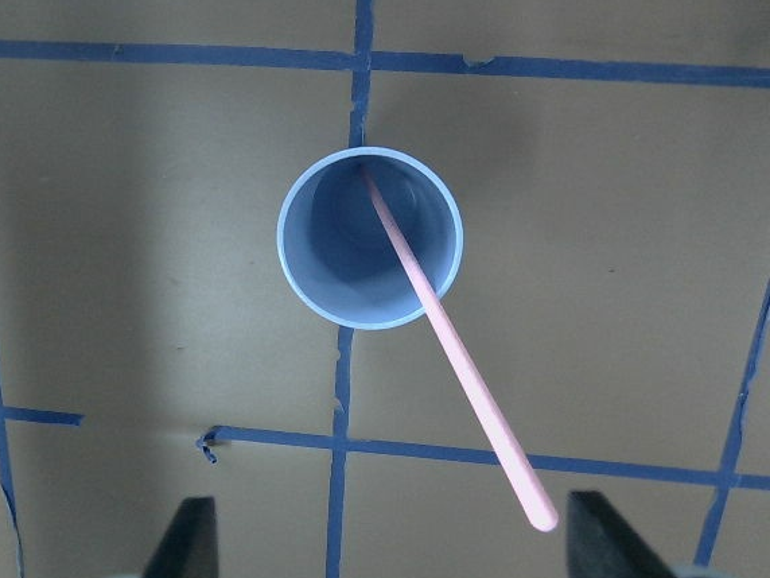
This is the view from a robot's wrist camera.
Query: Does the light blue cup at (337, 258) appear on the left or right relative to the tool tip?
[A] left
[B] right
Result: A
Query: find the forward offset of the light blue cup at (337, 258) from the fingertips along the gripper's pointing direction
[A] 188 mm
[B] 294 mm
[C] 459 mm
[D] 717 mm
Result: A
